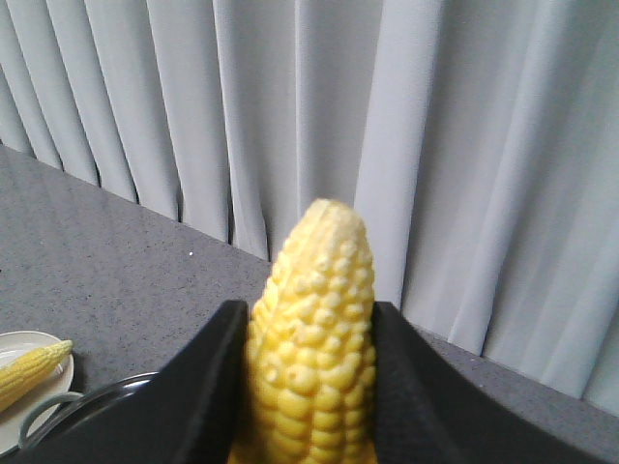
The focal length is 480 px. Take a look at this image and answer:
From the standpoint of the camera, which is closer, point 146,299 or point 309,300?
point 309,300

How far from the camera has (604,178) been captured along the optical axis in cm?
48.3

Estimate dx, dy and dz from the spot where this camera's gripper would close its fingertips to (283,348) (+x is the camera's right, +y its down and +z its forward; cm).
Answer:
(-0.5, -0.5, -2.8)

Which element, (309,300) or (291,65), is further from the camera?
(291,65)

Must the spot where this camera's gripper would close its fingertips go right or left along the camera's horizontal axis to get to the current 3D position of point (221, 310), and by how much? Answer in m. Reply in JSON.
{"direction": "left", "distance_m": 0.020}

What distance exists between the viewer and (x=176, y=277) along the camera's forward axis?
797mm

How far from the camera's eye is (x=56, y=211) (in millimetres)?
967

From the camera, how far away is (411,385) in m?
0.08

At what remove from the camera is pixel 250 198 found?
0.77 metres

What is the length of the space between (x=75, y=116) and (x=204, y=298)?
1.537 ft

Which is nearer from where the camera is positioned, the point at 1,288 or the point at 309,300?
the point at 309,300

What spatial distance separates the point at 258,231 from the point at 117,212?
1.115 feet

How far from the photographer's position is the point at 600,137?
0.47m

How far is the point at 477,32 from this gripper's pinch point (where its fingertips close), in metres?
0.46

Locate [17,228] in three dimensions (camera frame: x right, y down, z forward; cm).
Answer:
(-55.7, 1.6, 91.9)

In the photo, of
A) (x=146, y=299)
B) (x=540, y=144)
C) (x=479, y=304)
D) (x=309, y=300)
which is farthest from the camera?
(x=146, y=299)

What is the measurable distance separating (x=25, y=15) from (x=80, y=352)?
1.915 ft

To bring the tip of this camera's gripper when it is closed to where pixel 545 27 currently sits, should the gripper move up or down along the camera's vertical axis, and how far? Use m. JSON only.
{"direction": "up", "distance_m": 0.203}

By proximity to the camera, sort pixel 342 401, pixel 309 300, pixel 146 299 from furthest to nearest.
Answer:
pixel 146 299, pixel 309 300, pixel 342 401

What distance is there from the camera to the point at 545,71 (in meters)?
0.45

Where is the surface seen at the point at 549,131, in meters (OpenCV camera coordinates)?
(0.241, -0.089, 0.486)

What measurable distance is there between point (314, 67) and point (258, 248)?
354 millimetres

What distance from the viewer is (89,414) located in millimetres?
466

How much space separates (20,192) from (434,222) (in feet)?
2.87

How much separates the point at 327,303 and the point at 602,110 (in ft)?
1.55

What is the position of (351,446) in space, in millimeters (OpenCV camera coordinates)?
(8, 45, 96)

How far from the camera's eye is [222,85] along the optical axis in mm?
656
